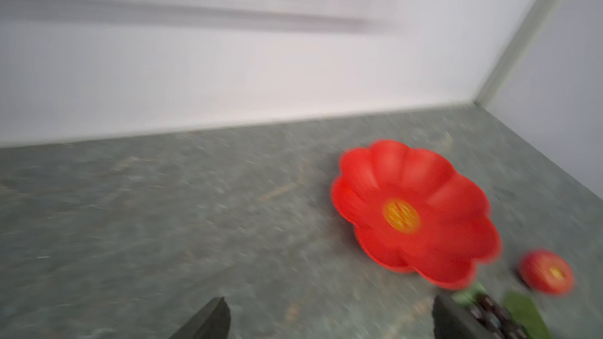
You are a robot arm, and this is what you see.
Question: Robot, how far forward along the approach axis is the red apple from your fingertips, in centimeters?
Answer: 16.3

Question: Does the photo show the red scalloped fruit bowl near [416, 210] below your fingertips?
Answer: no

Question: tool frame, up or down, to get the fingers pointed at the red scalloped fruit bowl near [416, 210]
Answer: down

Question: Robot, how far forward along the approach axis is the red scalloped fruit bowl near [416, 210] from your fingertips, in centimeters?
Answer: 27.4

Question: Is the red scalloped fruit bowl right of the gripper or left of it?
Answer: right

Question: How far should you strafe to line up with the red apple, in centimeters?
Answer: right: 30.2

